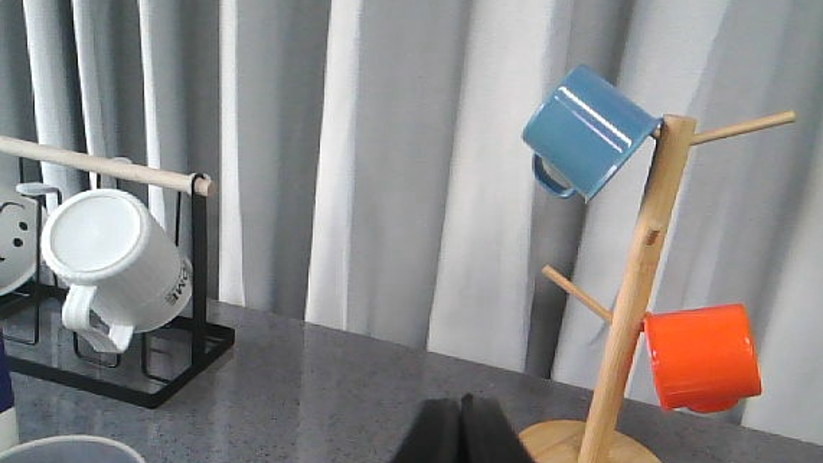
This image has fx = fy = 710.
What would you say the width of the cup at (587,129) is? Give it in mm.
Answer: 86 mm
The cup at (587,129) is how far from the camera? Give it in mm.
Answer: 472 mm
